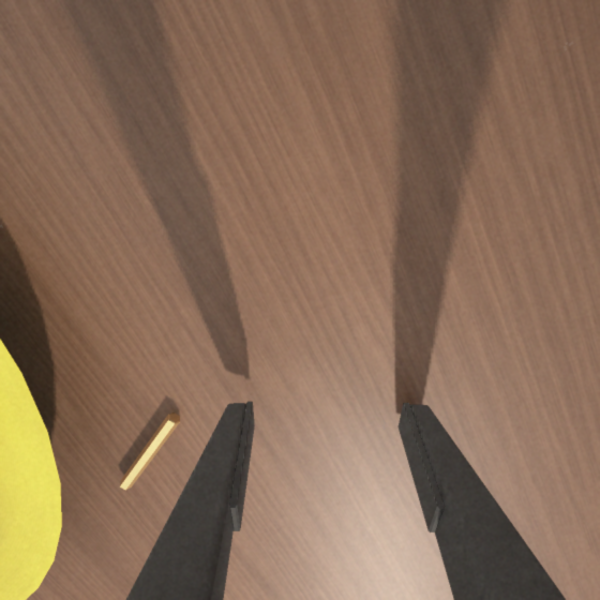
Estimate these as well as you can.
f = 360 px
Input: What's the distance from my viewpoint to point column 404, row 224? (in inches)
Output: Roughly 4.0 inches
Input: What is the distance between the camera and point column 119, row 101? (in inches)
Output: Roughly 3.9 inches
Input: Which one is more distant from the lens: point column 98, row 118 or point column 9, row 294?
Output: Point column 9, row 294
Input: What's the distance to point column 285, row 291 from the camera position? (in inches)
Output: Roughly 4.5 inches
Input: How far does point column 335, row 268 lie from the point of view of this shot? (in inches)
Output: Roughly 4.3 inches
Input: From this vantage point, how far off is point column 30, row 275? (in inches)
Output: Roughly 4.8 inches
